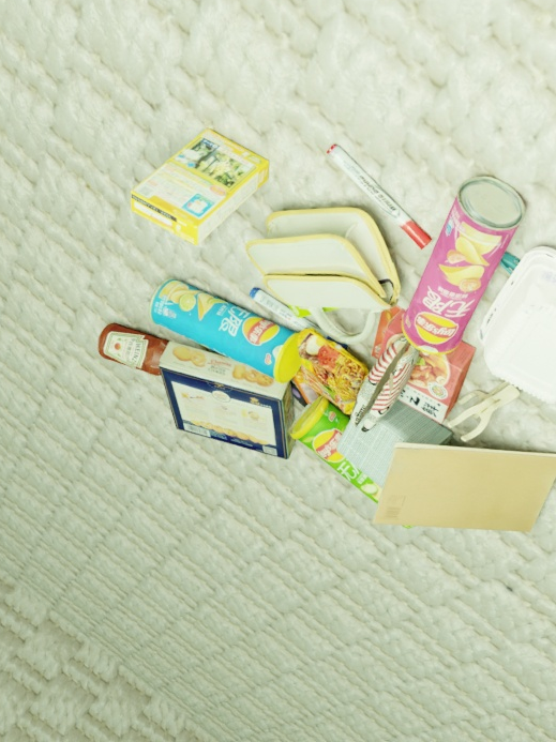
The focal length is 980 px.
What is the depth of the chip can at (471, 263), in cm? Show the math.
Opposite edges: (501, 181), (419, 349)
Actual span across the line of sight ≈ 19.5 cm
Apparent span = √((501 − 419)² + (349 − 181)²) = 187 px
Distance = focal length × actual span ÷ apparent span = 980 × 19.5 ÷ 187 = 102.2 cm
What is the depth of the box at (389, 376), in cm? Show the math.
Opposite edges: (407, 338), (357, 427)
Actual span across the line of sight ≈ 12.0 cm
Apparent span = √((407 − 357)² + (427 − 338)²) = 102 px
Distance = focal length × actual span ÷ apparent span = 980 × 12.0 ÷ 102 = 115.3 cm
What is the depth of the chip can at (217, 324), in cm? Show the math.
Opposite edges: (154, 295), (300, 364)
Actual span across the line of sight ≈ 21.6 cm
Apparent span = √((300 − 154)² + (364 − 295)²) = 161 px
Distance = focal length × actual span ÷ apparent span = 980 × 21.6 ÷ 161 = 131.5 cm
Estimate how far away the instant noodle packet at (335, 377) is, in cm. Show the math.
Opposite edges: (301, 331), (351, 413)
Actual span across the line of sight ≈ 12.4 cm
Apparent span = √((351 − 301)² + (413 − 331)²) = 96 px
Distance = focal length × actual span ÷ apparent span = 980 × 12.4 ÷ 96 = 126.6 cm
